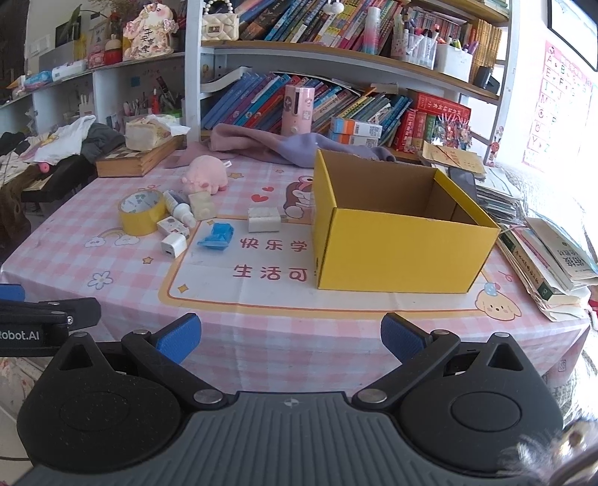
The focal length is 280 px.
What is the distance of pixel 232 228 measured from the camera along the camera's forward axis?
417 millimetres

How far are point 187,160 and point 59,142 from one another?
0.47 metres

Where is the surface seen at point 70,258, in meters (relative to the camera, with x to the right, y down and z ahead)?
(-0.354, 0.014, 0.352)

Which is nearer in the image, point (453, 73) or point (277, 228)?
point (277, 228)

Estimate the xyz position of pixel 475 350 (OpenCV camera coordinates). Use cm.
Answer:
(6.2, 3.3, 7.3)

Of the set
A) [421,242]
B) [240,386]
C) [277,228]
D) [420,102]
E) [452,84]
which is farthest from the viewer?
[420,102]

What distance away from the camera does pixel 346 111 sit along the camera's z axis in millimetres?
758

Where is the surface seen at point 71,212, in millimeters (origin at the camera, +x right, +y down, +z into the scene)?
(-463, -78, 459)

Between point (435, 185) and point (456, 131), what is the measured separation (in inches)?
17.08

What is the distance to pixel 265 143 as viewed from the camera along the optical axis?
67.9 centimetres

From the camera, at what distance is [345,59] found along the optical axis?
66.2 centimetres

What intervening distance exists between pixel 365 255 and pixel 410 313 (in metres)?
0.10

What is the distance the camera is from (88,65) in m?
0.64

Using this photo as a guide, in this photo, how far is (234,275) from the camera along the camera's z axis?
1.194ft

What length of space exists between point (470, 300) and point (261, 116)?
29.14 inches

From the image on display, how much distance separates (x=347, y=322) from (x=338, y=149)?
0.52 m

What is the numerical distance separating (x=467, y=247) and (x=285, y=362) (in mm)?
279

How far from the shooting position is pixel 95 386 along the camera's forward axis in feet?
0.17

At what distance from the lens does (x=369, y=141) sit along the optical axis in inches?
30.15

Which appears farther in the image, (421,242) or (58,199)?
(58,199)

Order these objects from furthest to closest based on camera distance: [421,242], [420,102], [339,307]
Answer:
[420,102], [339,307], [421,242]

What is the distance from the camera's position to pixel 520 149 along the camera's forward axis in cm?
92.6

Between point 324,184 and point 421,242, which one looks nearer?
point 421,242
